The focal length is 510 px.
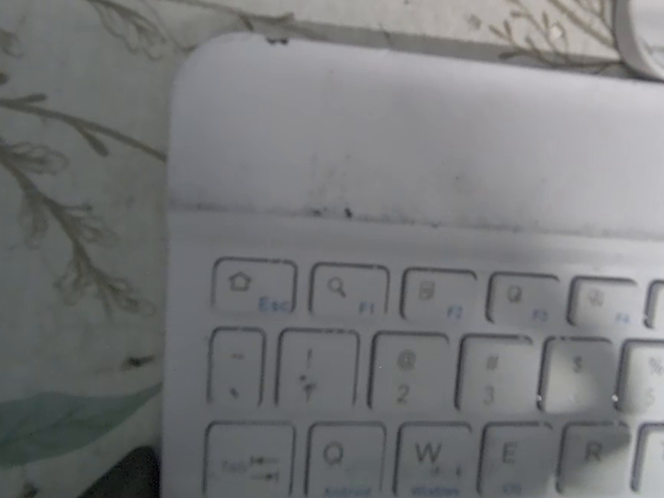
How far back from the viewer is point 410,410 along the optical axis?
100mm

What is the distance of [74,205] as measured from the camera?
0.317 ft

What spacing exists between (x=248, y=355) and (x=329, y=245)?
2.3 cm

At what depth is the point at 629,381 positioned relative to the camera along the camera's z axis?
0.10 metres

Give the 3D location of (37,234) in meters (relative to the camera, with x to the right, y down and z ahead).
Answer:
(-0.049, -0.003, 0.098)

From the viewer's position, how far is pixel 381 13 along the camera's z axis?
3.46 inches

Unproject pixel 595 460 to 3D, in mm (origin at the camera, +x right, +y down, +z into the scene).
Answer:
(54, 40, 102)

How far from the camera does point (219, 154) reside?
91 millimetres

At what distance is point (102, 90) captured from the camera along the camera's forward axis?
9.2cm

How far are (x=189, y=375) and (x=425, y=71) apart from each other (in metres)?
0.07

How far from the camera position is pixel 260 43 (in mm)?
86

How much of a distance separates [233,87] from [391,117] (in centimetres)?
2.7

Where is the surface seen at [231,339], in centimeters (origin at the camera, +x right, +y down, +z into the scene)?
(-1.7, 1.4, 9.7)

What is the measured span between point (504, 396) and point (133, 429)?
0.07 m

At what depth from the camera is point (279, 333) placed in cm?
9.7

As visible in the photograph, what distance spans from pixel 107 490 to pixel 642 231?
102 mm

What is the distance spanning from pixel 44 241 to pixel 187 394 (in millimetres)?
35

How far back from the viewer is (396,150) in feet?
0.30
